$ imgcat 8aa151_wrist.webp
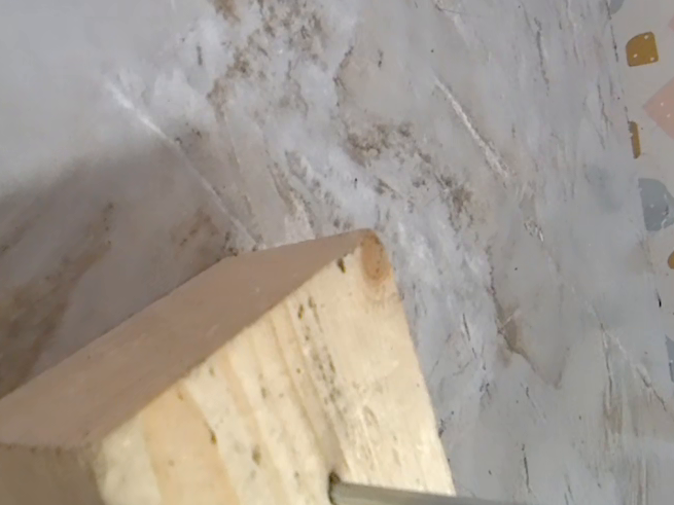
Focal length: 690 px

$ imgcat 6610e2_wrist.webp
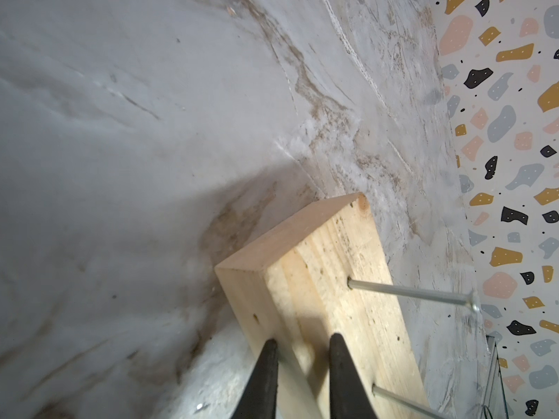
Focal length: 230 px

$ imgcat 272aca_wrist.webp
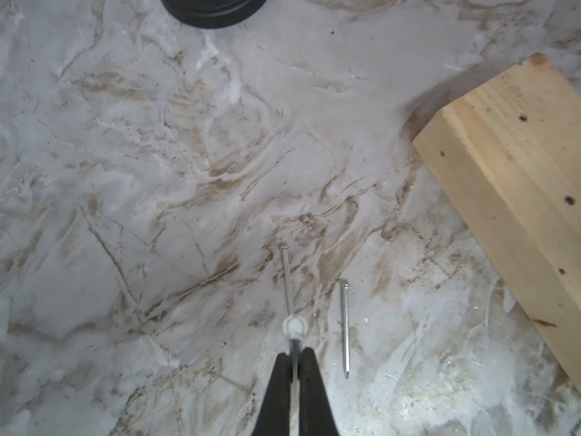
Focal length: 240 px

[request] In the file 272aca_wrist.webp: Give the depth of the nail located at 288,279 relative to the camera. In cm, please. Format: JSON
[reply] {"estimate_cm": 17.4}
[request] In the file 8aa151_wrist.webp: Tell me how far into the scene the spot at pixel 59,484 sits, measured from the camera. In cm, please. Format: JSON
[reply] {"estimate_cm": 7.7}
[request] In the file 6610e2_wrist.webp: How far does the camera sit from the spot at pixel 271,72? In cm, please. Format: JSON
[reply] {"estimate_cm": 14.1}
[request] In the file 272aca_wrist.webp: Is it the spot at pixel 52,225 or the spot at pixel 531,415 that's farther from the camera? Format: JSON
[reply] {"estimate": "spot at pixel 52,225"}
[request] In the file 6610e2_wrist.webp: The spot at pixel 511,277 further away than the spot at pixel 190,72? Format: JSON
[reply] {"estimate": true}
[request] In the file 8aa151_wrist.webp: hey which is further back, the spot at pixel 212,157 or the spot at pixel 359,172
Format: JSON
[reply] {"estimate": "spot at pixel 359,172"}
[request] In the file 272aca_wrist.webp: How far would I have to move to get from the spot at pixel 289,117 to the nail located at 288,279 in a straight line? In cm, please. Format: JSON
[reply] {"estimate_cm": 12.2}
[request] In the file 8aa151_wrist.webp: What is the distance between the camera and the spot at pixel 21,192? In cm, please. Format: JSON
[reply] {"estimate_cm": 11.0}
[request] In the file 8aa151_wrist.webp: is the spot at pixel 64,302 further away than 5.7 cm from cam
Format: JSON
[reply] {"estimate": true}
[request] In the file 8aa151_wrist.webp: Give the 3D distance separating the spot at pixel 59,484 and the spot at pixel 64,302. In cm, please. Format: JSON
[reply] {"estimate_cm": 4.4}
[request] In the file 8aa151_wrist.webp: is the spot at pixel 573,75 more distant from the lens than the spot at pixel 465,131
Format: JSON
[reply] {"estimate": true}
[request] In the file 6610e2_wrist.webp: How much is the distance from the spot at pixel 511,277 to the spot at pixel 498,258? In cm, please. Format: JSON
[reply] {"estimate_cm": 4.2}
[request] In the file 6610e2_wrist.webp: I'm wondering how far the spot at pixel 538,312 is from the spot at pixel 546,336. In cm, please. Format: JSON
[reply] {"estimate_cm": 4.6}
